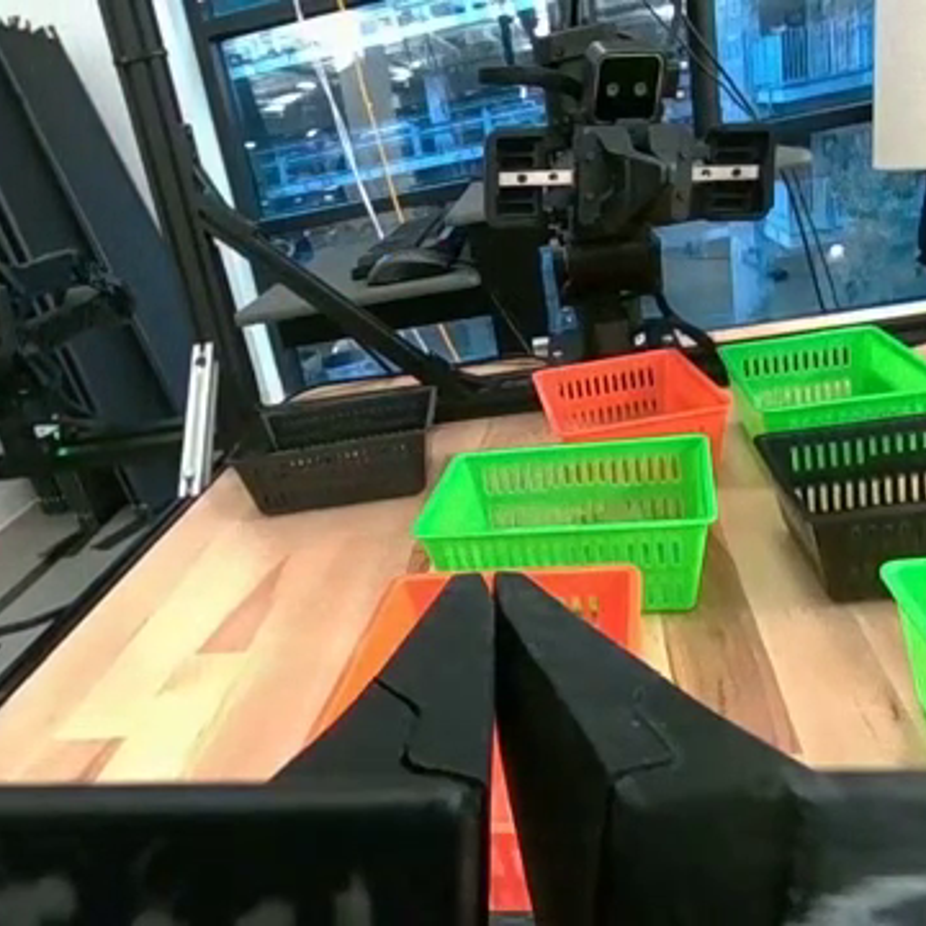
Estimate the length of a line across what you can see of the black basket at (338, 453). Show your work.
Real size ≈ 14.1 cm
Edge pixels: (235, 465), (426, 441)
Size in the image = √((426 - 235)² + (465 - 441)²) = 193 px
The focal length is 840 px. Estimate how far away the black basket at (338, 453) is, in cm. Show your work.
Distance from the camera = focal length × real size / size in the image = 840 × 14.1 / 193 = 61.4 cm
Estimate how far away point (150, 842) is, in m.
0.035
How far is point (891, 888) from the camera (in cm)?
3.6
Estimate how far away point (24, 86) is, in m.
2.635
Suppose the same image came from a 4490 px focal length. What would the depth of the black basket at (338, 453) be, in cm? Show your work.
Distance from the camera = focal length × real size / size in the image = 4490 × 14.1 / 193 = 328.0 cm
